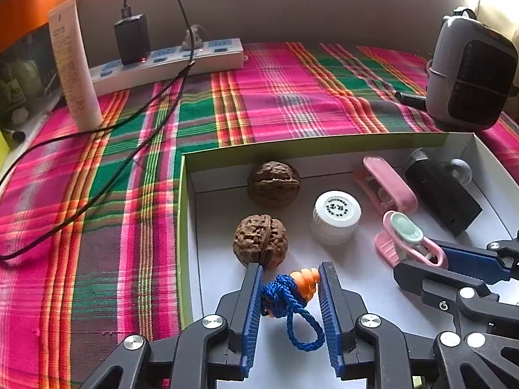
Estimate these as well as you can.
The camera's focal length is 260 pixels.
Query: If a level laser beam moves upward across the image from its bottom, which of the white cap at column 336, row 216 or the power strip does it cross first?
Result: the white cap
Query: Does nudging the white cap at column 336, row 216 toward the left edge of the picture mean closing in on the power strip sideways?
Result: yes
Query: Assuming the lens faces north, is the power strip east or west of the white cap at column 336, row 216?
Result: west
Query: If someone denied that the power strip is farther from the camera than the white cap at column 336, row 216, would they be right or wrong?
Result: wrong
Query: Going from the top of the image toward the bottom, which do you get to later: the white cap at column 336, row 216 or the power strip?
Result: the white cap
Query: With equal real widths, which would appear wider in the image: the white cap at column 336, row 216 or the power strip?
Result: the white cap
